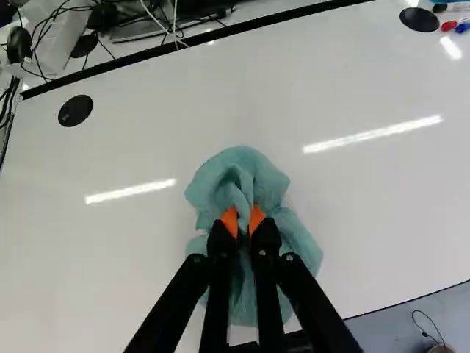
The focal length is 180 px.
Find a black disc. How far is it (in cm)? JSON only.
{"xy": [76, 110], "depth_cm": 40.0}
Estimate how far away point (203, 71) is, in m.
0.395
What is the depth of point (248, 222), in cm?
15.3
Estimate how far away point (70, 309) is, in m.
0.273
